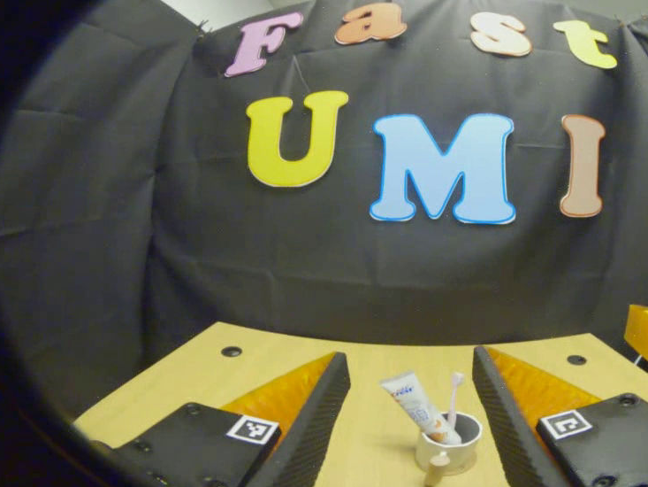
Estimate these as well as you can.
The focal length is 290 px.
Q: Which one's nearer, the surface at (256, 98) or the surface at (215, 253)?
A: surface at (256, 98)
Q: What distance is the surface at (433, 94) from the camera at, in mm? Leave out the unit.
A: 572
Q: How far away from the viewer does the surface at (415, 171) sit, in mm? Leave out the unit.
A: 626
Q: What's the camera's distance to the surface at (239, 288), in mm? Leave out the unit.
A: 865
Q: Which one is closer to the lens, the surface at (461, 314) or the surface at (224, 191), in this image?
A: surface at (461, 314)
